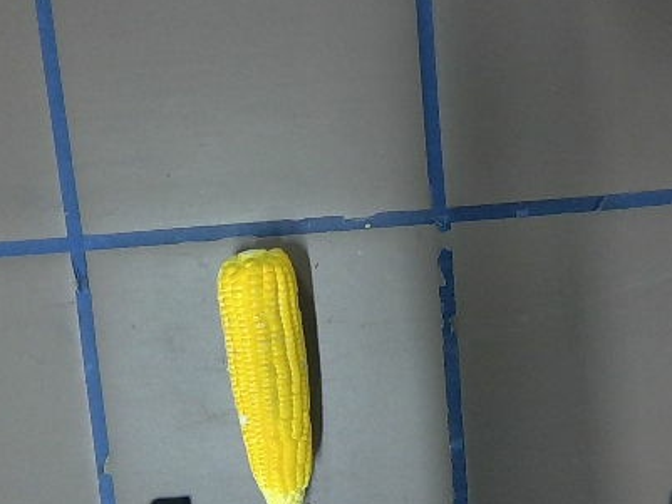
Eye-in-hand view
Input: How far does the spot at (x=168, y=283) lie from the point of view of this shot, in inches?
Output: approx. 20.6 in
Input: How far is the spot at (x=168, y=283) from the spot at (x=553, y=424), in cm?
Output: approx. 27.6 cm
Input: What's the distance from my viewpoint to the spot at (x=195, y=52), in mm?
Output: approx. 498 mm
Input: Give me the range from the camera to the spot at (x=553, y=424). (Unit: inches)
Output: approx. 20.6 in
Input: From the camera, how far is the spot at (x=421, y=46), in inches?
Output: approx. 19.3 in
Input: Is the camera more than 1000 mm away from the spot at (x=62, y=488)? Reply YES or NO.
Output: NO
